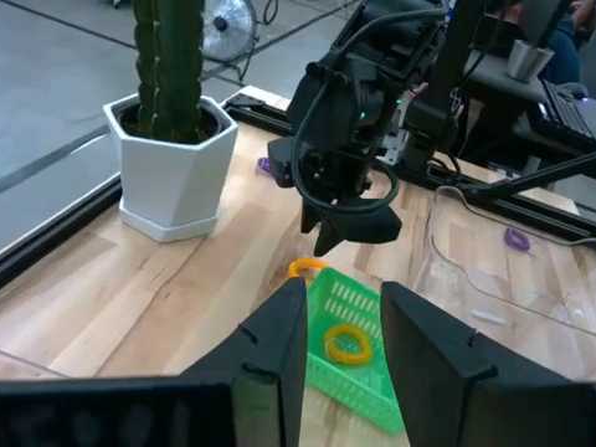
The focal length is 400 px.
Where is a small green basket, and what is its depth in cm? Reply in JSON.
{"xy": [343, 302], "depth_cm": 45.9}
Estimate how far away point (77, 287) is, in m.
0.42
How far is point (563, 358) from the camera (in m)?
0.51
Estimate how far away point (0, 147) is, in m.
2.11
